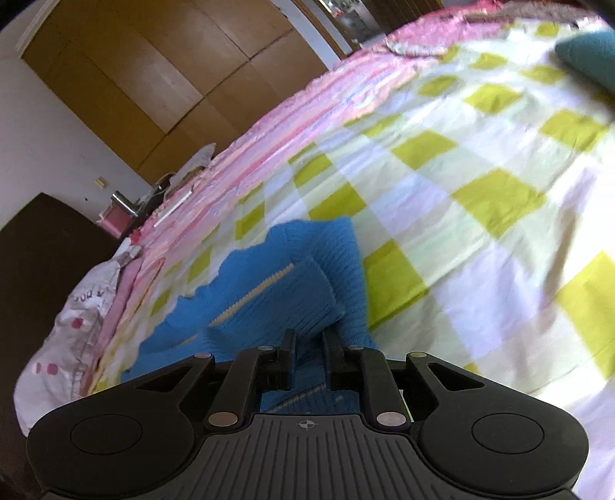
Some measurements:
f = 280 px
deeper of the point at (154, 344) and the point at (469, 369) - The point at (154, 344).
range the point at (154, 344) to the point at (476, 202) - 40.4cm.
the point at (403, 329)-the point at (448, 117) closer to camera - The point at (403, 329).
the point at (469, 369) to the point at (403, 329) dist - 5.1cm.
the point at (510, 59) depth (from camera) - 26.2cm.
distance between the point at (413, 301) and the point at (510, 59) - 41.6cm.
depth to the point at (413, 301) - 17.5cm.
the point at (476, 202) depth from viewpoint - 18.3cm.
